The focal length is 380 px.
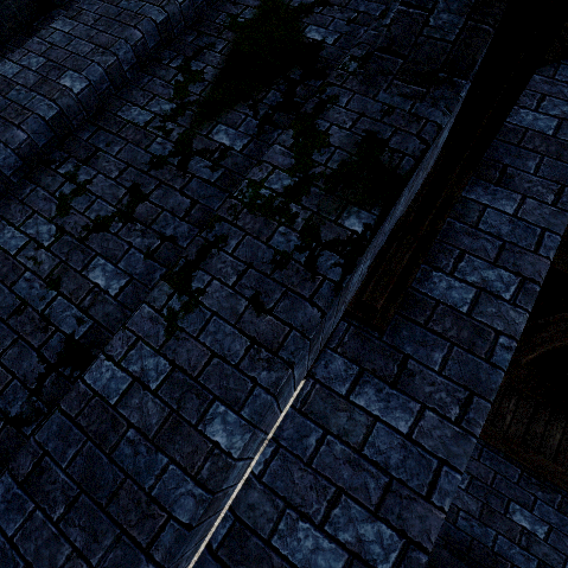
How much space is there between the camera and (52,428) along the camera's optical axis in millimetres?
2019

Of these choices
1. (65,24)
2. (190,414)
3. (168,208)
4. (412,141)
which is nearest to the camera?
(190,414)

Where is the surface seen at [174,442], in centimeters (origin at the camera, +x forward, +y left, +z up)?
(198, 57, -82)

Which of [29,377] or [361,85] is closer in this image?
[29,377]

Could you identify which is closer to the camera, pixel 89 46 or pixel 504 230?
pixel 504 230

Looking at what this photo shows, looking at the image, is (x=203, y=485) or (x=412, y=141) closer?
(x=203, y=485)

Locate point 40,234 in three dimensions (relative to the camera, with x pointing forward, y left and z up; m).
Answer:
(2.86, 1.95, 0.40)

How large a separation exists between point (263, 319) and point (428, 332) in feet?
2.97

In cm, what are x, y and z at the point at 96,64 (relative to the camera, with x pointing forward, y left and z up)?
(323, 173, 202)

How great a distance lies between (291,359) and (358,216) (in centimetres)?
102

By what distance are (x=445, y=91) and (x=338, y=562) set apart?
3.00m

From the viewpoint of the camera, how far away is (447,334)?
2155mm

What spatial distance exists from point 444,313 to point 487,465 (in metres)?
3.65

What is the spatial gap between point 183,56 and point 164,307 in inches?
112

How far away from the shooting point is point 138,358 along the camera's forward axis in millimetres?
2155

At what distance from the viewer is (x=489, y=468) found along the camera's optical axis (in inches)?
192

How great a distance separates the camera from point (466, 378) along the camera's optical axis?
2.07m

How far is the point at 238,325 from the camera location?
87.1 inches

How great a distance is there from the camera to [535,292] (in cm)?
223

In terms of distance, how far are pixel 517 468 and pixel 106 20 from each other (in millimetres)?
6701

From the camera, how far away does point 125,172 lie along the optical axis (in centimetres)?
308

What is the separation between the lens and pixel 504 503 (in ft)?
15.5

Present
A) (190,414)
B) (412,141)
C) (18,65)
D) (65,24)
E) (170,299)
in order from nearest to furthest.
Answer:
(190,414) < (170,299) < (412,141) < (18,65) < (65,24)
